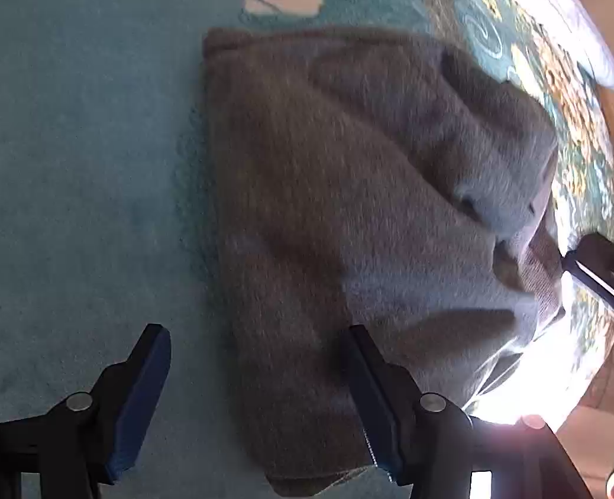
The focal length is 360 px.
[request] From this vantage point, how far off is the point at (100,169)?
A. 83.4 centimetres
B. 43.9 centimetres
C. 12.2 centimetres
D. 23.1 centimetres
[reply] C. 12.2 centimetres
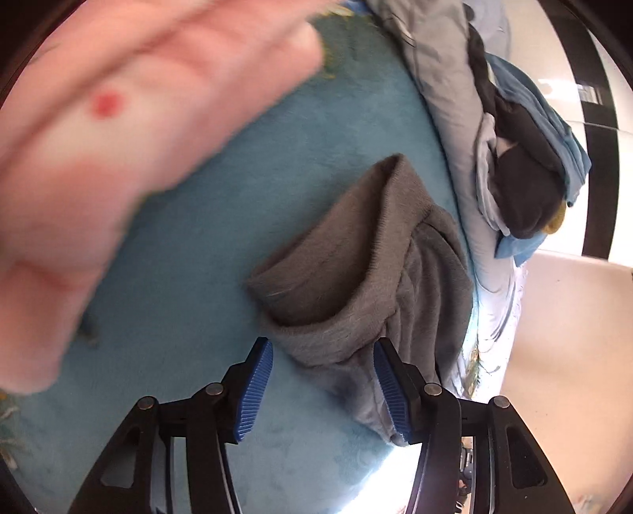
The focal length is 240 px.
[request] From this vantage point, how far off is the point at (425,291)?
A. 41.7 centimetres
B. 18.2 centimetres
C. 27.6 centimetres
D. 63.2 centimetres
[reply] B. 18.2 centimetres
